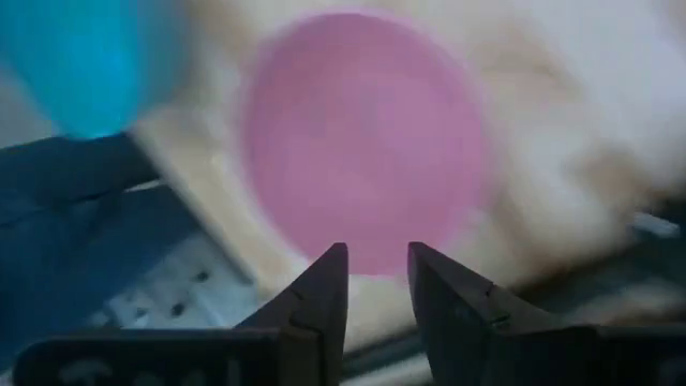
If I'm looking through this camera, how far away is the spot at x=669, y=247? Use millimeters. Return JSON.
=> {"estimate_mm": 185}
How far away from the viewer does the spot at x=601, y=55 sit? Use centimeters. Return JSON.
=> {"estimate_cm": 18.7}
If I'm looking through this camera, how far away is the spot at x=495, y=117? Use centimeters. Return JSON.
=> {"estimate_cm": 21.8}
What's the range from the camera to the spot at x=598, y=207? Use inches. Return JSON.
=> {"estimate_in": 8.4}
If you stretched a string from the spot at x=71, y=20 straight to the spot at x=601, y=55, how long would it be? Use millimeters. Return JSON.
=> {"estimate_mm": 366}
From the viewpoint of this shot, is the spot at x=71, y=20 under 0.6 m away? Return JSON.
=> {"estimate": true}
